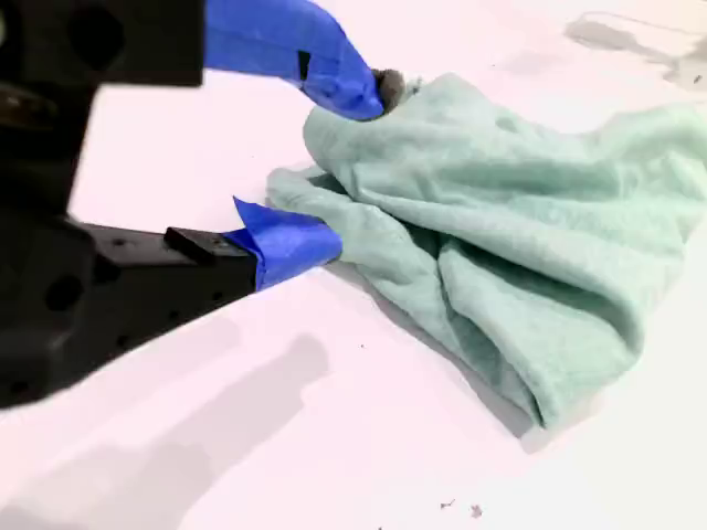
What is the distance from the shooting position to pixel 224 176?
20.4cm

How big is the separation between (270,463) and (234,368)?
3.2 cm

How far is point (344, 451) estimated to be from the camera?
12.4 centimetres

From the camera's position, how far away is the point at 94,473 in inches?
4.72

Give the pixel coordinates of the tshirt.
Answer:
[519,232]

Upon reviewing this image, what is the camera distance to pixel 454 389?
0.451ft

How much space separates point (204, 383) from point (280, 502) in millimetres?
42

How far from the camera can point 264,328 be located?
5.97 inches

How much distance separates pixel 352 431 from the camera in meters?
0.13

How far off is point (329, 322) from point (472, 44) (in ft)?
0.81

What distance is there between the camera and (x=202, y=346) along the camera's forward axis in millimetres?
147

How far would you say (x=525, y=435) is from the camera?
0.13 m

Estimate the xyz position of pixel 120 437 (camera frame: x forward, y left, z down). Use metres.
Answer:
(0.126, 0.067, 0.052)

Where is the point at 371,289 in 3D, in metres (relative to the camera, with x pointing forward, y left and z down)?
(0.162, 0.002, 0.013)

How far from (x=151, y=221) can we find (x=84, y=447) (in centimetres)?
9.0
